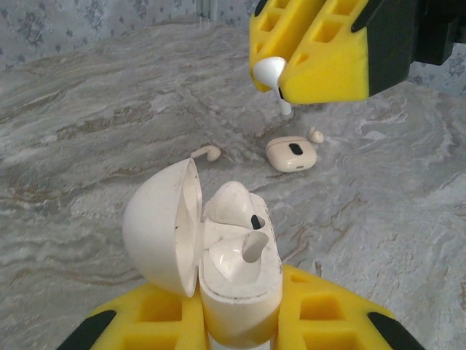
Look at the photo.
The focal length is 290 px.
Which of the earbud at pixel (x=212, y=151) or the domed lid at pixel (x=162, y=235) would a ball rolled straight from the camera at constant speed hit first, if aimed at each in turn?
the domed lid
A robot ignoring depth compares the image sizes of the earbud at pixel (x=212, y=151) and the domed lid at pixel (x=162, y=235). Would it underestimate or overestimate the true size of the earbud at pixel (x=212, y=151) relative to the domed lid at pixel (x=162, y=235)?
underestimate
